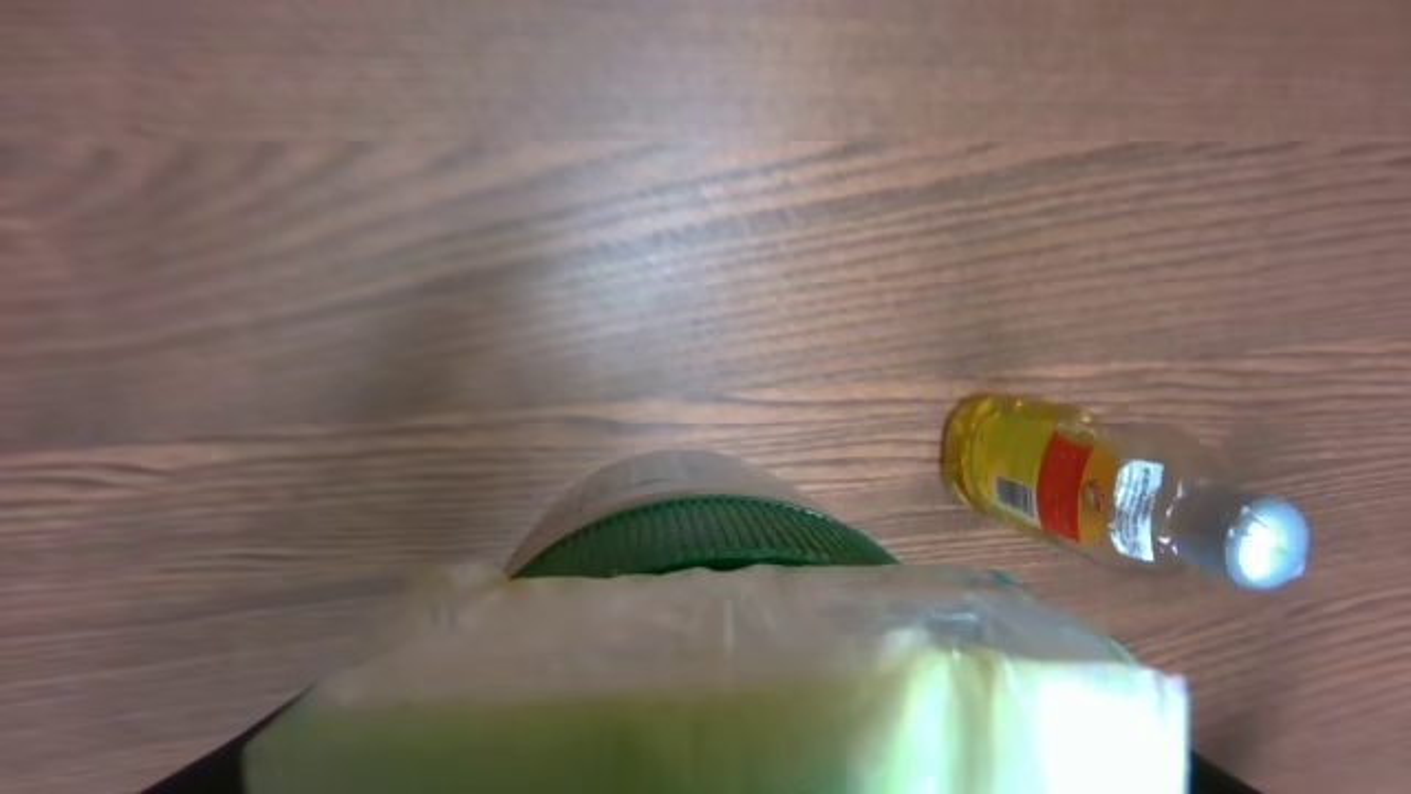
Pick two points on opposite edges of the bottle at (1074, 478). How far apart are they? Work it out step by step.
True size ≈ 16.1 cm
Edge pixels: (943, 450), (1307, 530)
Size in the image = √((1307 − 943)² + (530 − 450)²) = 373 px
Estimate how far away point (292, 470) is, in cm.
31.3
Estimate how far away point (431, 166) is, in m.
0.310
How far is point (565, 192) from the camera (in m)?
0.324
